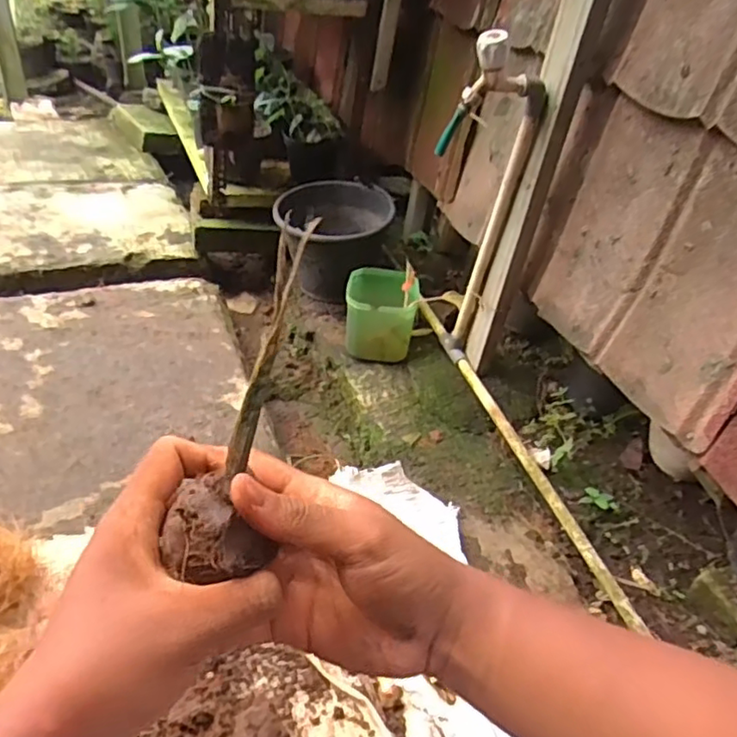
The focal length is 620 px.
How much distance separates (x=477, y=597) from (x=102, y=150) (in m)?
2.219

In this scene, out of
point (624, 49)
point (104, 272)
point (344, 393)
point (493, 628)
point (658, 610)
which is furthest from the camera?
point (104, 272)

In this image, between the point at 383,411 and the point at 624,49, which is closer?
the point at 624,49

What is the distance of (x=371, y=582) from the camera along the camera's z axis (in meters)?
0.288

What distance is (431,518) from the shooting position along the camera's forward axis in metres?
1.045

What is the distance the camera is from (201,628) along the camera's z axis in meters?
0.262

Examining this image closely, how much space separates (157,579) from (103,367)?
1108mm

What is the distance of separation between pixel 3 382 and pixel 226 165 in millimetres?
739

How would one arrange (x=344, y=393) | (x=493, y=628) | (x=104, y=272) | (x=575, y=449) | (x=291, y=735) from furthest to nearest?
1. (x=104, y=272)
2. (x=344, y=393)
3. (x=575, y=449)
4. (x=291, y=735)
5. (x=493, y=628)

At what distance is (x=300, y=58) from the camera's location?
87.78 inches

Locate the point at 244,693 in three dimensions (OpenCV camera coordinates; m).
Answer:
(-0.160, 0.418, 0.798)

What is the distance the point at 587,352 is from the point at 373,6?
0.945 metres

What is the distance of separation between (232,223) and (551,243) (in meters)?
0.884

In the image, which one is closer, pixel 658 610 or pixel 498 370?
pixel 658 610

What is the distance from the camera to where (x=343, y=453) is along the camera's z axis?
137.8cm

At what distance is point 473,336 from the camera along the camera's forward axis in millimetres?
1306

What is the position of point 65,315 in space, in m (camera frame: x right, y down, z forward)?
(-0.688, -0.120, 1.406)

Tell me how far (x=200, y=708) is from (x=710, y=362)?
81.4 centimetres

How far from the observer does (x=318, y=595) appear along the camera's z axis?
1.090 ft

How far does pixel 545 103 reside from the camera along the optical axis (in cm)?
100.0

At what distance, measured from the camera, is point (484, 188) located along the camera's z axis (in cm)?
134.3

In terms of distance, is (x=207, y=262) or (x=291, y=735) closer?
(x=291, y=735)

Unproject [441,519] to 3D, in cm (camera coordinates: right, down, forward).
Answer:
(12.3, 25.5, 104.5)
